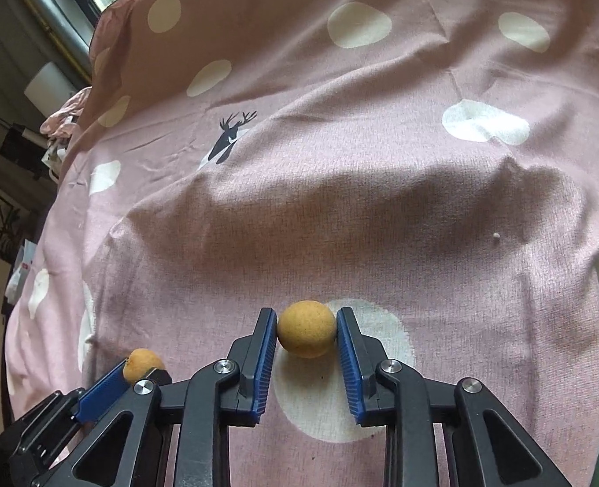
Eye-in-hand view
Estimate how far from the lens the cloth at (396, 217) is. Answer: 0.12m
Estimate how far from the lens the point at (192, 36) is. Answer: 0.29m
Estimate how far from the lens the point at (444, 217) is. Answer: 0.11m
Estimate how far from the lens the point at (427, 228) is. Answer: 0.12m
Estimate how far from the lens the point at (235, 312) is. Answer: 0.14m
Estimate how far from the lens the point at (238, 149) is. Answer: 0.16m
